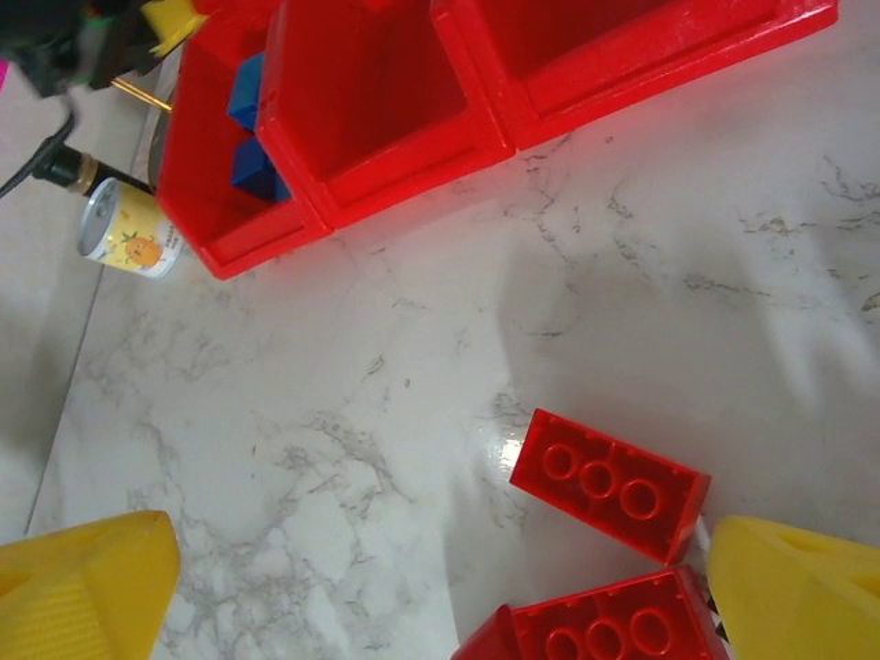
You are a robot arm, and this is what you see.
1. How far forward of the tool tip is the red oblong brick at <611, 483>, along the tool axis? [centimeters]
8.4 centimeters
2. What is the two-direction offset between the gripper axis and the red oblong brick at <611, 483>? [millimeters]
Right by 60 millimeters / down by 57 millimeters
